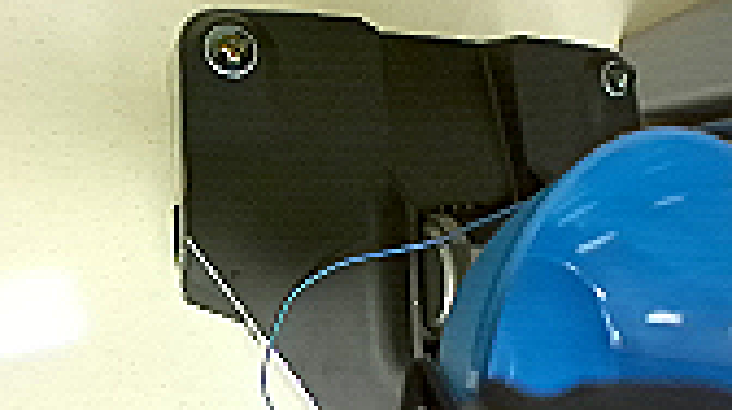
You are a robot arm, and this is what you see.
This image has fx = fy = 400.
Input: Which of these is closer to the viewer: the surface at x=119, y=124 or the surface at x=237, y=124? Tell me briefly.
Output: The surface at x=237, y=124 is closer to the camera.
Input: in the picture how much farther away the surface at x=211, y=106 is than the surface at x=564, y=324
Tell me briefly.
Output: The surface at x=211, y=106 is farther by 23.4cm.
Input: i need the depth for the surface at x=141, y=233
Tell me briefly.
Output: 65.5cm from the camera.
Input: Report the point-to-point distance between the surface at x=119, y=124 and the surface at x=298, y=98. Tell me briefly.
Output: Roughly 39.6cm.
Input: For this image, determine the depth of the surface at x=259, y=128. Tell me briefly.
Output: 42.1cm from the camera.
Input: From this vantage point, how far off is the surface at x=298, y=98? Tell me briefly.
Output: Approximately 43.6cm.
Input: how far is it the surface at x=564, y=324 to the surface at x=141, y=233
Tell me briefly.
Output: Best guess: 66.4cm.
